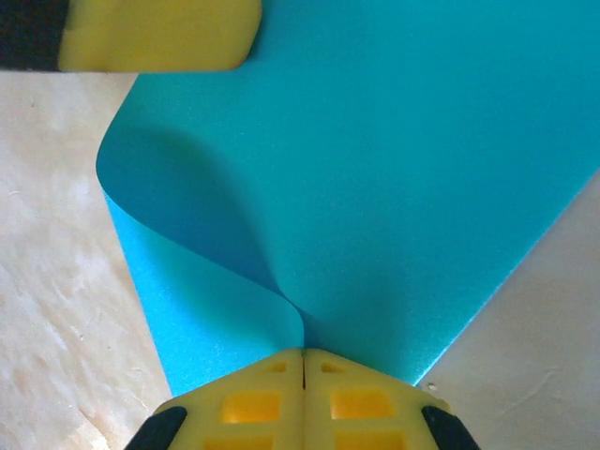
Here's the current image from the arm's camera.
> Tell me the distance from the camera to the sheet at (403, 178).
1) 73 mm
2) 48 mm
1
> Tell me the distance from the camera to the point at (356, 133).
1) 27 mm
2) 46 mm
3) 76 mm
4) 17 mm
3
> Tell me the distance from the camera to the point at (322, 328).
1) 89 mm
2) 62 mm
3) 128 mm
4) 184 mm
1
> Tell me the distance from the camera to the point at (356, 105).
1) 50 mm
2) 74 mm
2
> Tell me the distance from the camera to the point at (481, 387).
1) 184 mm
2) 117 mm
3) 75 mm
3
